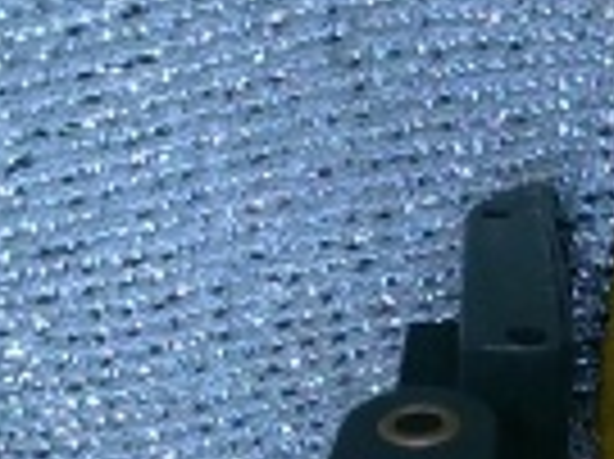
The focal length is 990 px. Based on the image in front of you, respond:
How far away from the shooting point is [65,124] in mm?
117

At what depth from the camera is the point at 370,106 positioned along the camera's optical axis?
111 mm

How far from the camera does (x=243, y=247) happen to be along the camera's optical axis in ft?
0.385

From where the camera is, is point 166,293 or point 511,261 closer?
point 511,261

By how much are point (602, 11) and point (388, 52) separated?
0.024m

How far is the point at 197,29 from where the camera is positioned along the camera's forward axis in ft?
0.366

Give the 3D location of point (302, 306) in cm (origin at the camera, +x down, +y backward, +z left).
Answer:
(0.9, -11.8, 0.0)

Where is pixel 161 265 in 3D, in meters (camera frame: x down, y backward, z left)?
(0.004, -0.119, 0.016)

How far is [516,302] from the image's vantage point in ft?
0.274

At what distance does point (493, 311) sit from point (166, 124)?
0.049 metres

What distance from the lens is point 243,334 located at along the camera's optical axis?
120mm

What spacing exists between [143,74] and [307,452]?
0.156 ft

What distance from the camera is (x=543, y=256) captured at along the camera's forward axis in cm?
9.0

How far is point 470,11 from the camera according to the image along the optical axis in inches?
4.15

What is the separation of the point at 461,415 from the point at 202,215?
0.170 feet

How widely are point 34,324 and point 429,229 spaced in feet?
0.155

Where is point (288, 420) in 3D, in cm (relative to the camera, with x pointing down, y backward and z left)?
(2.3, -12.1, 0.2)

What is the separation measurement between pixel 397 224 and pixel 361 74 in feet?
0.057

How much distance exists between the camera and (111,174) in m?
0.118
